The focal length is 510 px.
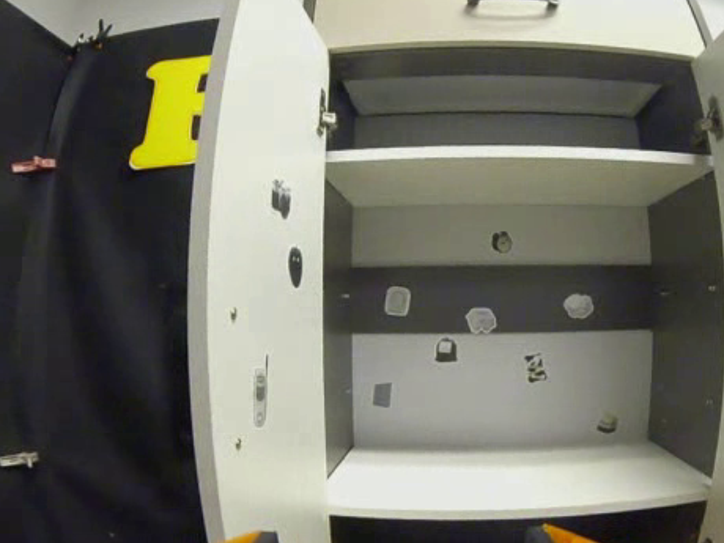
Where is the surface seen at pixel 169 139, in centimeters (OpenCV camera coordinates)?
(-48.2, -37.7, 115.6)

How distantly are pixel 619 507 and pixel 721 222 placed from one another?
42.6 centimetres

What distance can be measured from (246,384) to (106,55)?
1339 mm

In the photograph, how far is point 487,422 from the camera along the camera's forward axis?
818 millimetres

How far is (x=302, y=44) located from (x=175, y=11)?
1042mm

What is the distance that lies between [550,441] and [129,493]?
0.960 meters

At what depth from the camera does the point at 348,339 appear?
836mm

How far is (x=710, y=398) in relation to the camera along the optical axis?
53.7 centimetres

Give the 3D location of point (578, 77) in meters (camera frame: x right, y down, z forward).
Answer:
(0.316, -0.335, 0.653)

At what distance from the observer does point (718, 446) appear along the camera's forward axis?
481 mm

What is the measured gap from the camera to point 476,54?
611 mm

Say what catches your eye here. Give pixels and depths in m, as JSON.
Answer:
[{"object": "shoe cabinet", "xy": [504, 13], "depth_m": 0.577}]

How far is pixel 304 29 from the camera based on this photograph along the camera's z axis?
20.22 inches

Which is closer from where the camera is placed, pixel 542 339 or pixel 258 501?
pixel 258 501

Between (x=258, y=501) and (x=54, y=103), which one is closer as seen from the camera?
(x=258, y=501)

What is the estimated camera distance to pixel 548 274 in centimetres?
83.4

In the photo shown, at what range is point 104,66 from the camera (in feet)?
3.928

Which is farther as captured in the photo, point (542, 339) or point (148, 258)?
point (148, 258)
